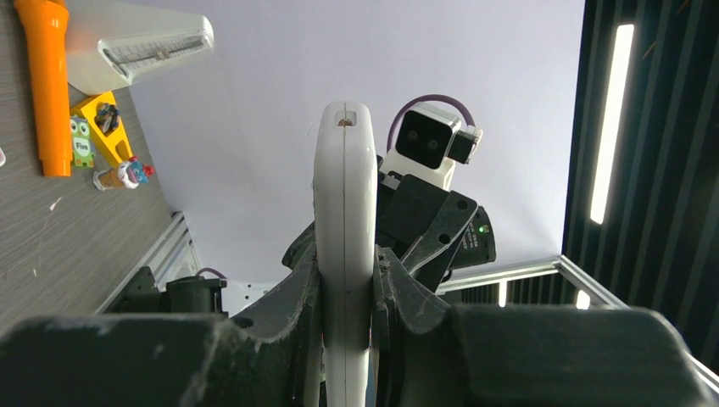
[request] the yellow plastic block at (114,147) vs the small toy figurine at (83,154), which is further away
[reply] the yellow plastic block
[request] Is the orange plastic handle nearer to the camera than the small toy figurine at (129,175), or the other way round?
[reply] the orange plastic handle
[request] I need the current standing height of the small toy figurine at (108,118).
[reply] around 2.6cm
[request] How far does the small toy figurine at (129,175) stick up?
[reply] around 7.3cm
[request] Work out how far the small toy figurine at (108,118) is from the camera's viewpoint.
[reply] around 54.7cm
